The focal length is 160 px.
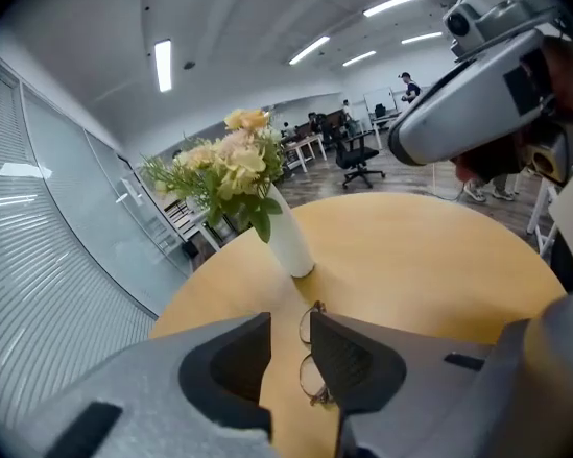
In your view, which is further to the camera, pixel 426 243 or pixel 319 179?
pixel 319 179

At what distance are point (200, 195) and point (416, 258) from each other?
0.37 m

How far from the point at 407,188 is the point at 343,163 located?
0.92 metres

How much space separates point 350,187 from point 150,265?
2710 mm

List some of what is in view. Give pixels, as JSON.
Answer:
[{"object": "glasses", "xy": [315, 377]}]

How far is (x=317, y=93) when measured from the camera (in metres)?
4.59

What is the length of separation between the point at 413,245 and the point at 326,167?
3.92 meters

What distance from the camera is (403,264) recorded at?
0.807ft

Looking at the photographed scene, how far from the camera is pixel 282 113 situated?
442.4cm

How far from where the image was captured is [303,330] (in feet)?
0.76

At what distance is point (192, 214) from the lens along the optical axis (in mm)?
1739

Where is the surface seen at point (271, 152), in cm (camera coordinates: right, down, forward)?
(-2.0, -10.4, 20.2)

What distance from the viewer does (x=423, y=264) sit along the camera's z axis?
0.22 m

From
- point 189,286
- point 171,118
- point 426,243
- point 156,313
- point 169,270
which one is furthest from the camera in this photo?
point 171,118

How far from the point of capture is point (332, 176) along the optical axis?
9.992ft

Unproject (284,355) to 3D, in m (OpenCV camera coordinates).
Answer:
(-0.004, 0.201, 0.208)

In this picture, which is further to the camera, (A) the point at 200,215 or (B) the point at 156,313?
(A) the point at 200,215

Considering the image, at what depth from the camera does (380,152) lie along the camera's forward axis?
310.7 cm
